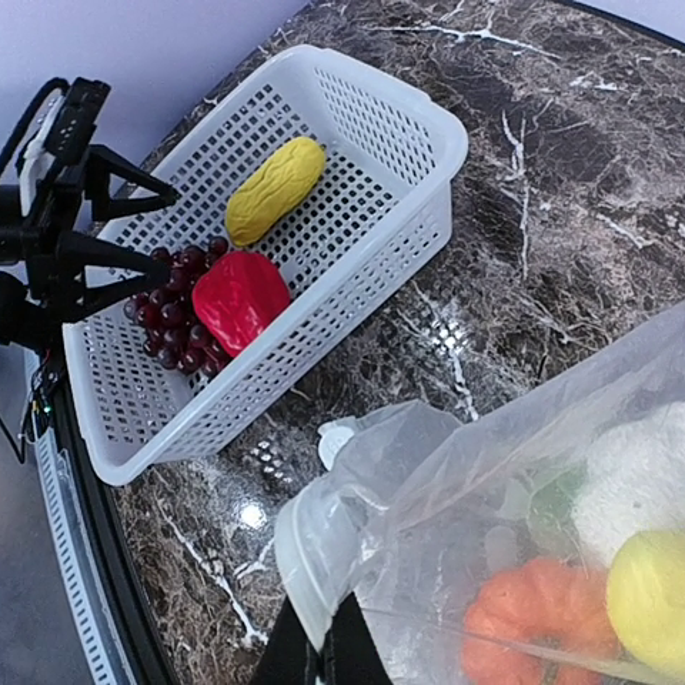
Q1. If you subtract the horizontal image position of the lumpy yellow fruit at x=286, y=177 from that of the orange pumpkin, measured from the left edge, is the result positive?
A1. yes

Q2. After rotating the picture a whole turn, is the orange pumpkin on the left or right of the lumpy yellow fruit at x=286, y=177?
A2. right

Q3. In a NumPy image array indexed as img[row, col] with row 0 at the top, is the row index of the orange pumpkin larger than that of the lumpy yellow fruit at x=286, y=177?
A3. yes

